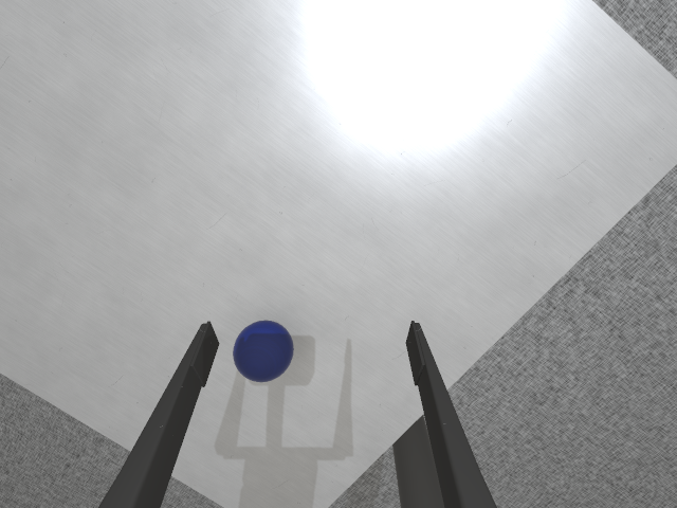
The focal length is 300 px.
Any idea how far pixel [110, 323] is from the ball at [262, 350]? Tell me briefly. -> The distance is about 19.0cm.
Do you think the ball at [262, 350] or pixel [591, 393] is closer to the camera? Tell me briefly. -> Closer: the ball at [262, 350]
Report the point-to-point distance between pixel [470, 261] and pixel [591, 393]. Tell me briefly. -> Around 140.9cm.
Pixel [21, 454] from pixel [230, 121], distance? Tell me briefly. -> 219.0cm
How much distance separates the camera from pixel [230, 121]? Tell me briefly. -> I'd estimate 27.0cm.
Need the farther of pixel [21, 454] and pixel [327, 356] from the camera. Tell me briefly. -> Probably pixel [21, 454].
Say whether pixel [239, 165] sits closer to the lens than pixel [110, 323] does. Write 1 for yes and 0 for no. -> 1
